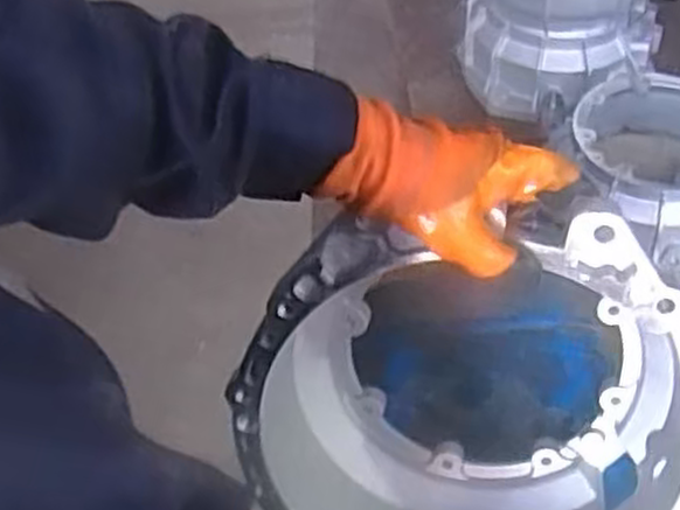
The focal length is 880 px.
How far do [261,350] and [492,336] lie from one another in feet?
1.114

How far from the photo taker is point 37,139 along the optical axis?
1.345 feet

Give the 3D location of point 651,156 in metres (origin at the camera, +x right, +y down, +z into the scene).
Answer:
(0.506, -0.162, 1.371)

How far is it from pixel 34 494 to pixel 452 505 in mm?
550

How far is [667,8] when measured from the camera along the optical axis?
5.409ft

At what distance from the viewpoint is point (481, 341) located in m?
0.839

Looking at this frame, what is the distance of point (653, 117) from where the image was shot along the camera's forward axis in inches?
51.80

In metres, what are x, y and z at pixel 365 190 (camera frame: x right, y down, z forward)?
(0.016, -0.034, 0.478)

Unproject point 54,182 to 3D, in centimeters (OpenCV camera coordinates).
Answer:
(-12.0, -3.0, 41.7)

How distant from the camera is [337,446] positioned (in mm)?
690

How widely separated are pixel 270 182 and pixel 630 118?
1007mm

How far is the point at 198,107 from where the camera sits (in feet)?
1.432

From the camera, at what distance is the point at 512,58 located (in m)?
1.401

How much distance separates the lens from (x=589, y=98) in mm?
1334

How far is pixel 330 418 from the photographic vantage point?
68.7 centimetres

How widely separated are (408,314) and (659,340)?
1.034ft

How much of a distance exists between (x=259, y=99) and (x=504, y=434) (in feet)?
1.405

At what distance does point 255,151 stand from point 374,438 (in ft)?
1.103
